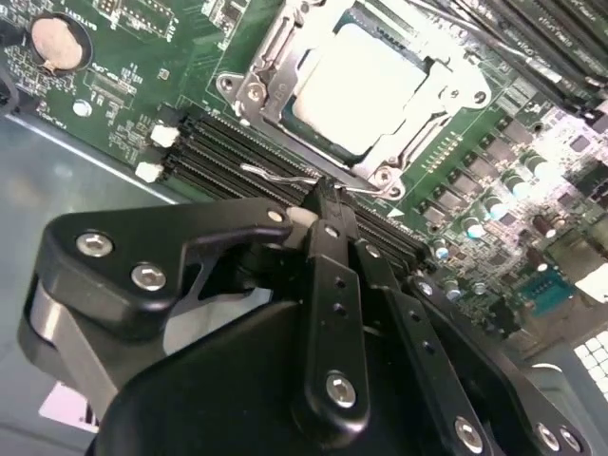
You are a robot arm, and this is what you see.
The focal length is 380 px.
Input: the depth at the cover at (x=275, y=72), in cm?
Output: 15.5 cm.
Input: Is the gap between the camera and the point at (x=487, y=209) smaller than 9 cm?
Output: Nope
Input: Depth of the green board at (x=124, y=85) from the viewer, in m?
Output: Roughly 0.166 m from the viewpoint.
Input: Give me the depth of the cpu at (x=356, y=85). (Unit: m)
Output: I'd say 0.154 m.
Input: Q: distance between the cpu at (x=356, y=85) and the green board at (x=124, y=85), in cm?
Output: About 10.2 cm apart.
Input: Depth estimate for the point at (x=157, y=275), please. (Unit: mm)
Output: 71 mm.
